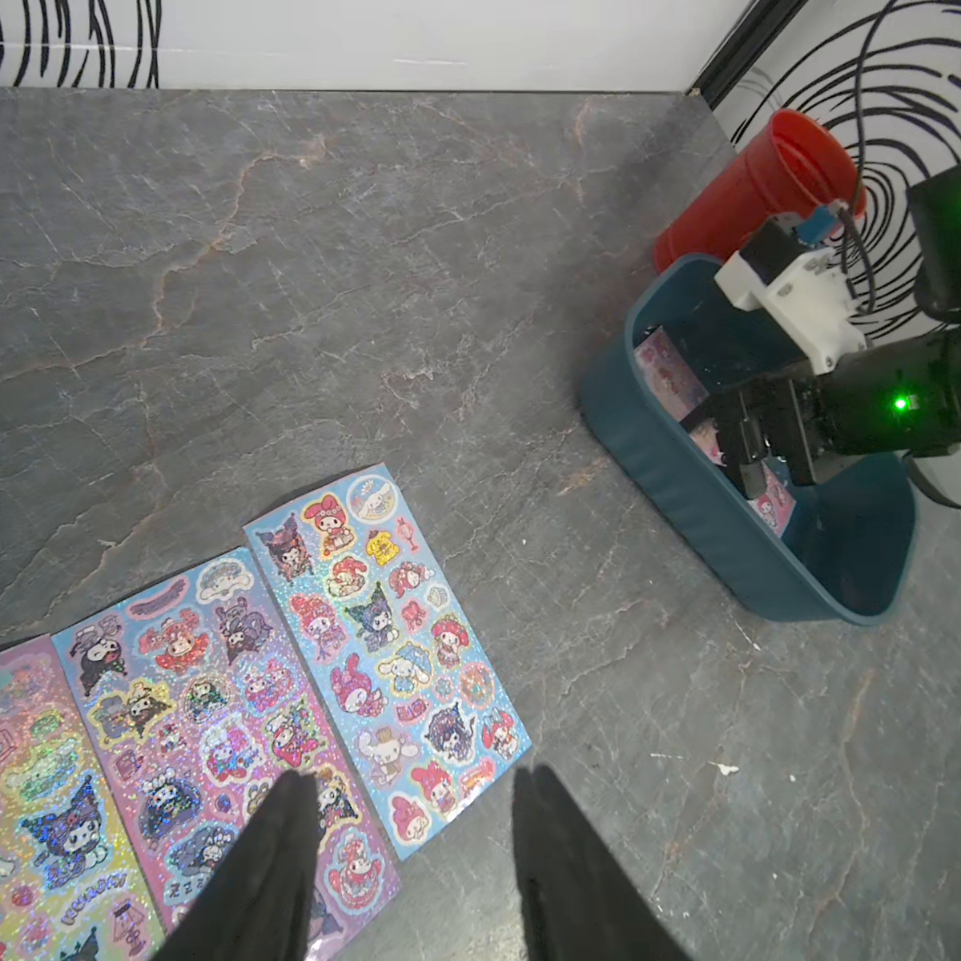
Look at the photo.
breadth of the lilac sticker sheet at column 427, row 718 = 9 cm.
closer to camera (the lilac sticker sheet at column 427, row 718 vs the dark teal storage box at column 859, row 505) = The lilac sticker sheet.
